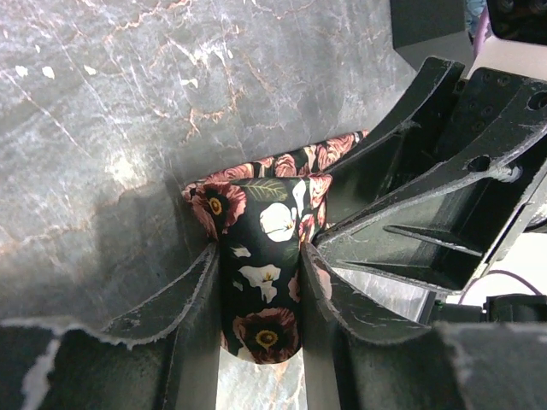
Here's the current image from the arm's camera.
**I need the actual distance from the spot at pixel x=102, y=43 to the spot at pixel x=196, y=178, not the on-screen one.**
I'd say 0.059 metres.

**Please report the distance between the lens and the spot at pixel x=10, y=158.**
Depth: 0.095 metres.

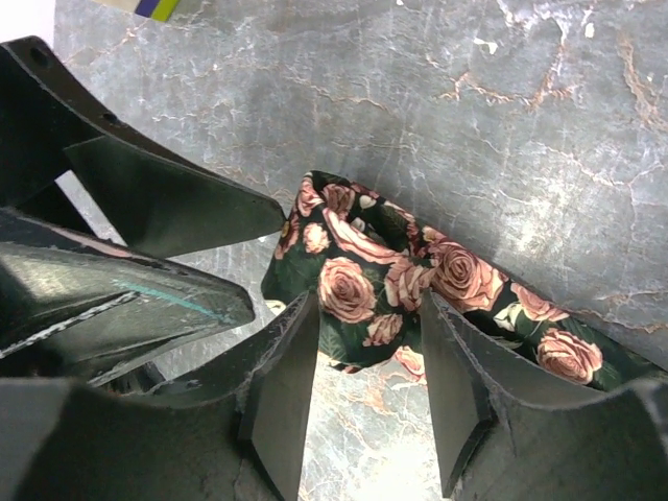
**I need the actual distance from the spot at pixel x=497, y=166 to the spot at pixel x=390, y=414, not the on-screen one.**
I'd say 0.116 metres.

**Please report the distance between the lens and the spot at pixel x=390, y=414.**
Depth: 0.198 metres.

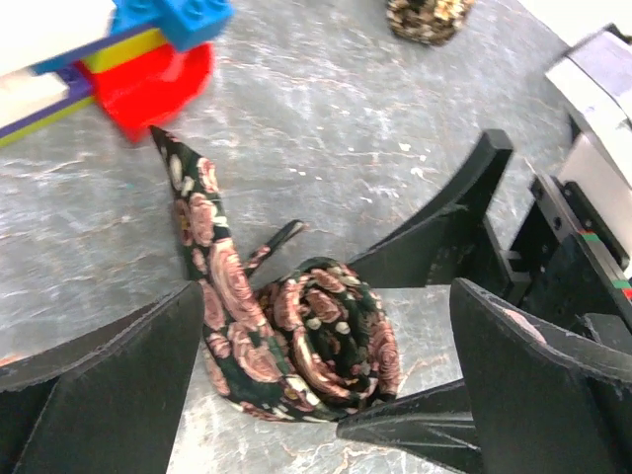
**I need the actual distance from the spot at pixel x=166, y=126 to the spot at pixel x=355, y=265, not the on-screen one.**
I'd say 0.137 metres.

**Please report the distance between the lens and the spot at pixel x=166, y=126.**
Depth: 0.252 metres.

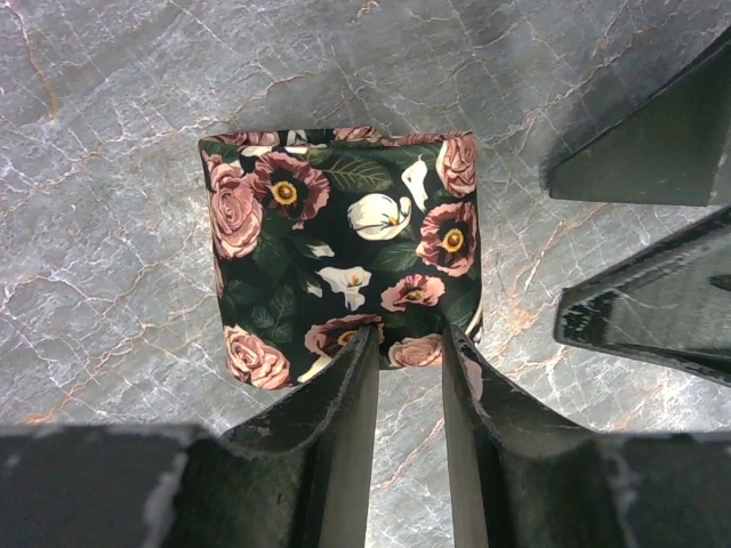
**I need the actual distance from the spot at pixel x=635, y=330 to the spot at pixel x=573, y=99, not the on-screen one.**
I'd say 0.114 metres.

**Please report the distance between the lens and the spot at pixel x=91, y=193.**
Depth: 0.175 metres.

